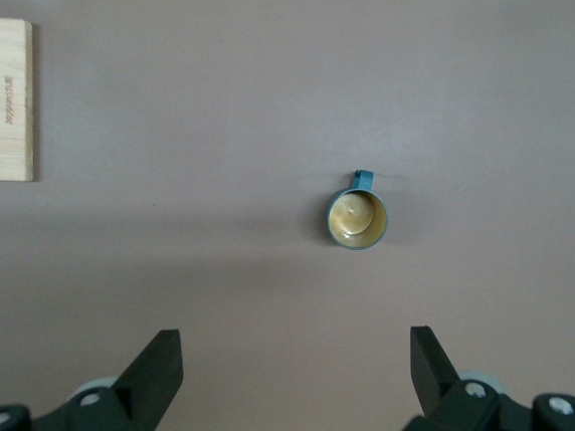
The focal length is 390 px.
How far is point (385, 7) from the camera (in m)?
0.597
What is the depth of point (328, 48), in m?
0.598
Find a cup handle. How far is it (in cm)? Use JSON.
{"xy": [363, 179], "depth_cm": 57.8}
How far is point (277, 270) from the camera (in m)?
0.609
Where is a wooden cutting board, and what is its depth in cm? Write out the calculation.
Position in the image: (16, 96)
Edge pixels: (16, 20), (16, 180)
Span in pixels = 180 - 20 = 160 px
True span: about 23.4 cm
Depth = focal length * true span / span in pixels = 390 * 23.4 / 160 = 57.0 cm
